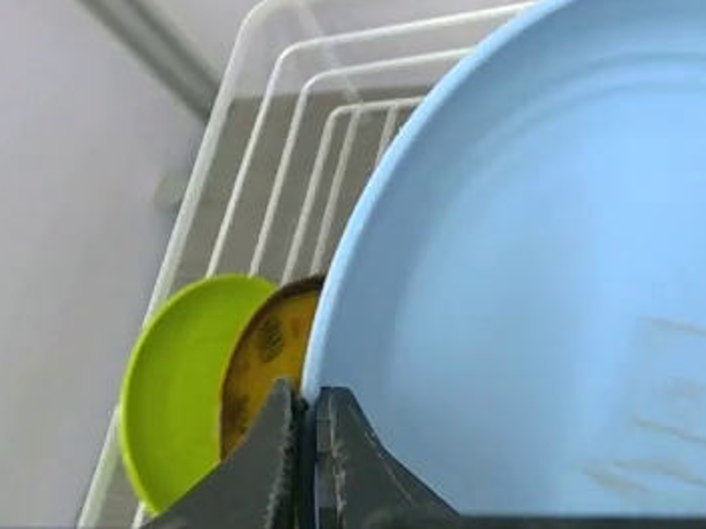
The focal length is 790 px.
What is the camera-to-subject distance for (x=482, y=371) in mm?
175

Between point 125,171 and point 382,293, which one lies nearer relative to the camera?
point 382,293

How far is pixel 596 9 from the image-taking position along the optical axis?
16.8 cm

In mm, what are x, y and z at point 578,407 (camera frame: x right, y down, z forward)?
(52, 33, 180)

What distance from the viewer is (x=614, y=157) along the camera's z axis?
0.590 feet

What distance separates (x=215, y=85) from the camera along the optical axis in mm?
654

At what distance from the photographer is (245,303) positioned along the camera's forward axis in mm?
445

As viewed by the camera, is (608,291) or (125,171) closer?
(608,291)

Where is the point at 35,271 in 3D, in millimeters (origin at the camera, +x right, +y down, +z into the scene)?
(-222, 5, 544)

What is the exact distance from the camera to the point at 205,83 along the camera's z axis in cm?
64.5

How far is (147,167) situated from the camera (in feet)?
2.057

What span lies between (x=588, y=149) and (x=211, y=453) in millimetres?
299

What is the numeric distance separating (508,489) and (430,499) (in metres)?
0.091

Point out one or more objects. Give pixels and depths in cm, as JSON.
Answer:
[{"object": "lime green plate", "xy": [175, 407], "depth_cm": 40.8}, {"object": "large light blue plate", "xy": [652, 321], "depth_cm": 18.2}, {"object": "dish rack", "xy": [331, 81], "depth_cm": 58.9}, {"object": "amber patterned plate", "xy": [267, 343], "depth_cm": 38.8}]

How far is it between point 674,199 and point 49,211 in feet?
1.538

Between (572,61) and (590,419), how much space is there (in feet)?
0.263

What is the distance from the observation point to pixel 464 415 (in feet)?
0.567

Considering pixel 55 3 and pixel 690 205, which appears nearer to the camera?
pixel 690 205
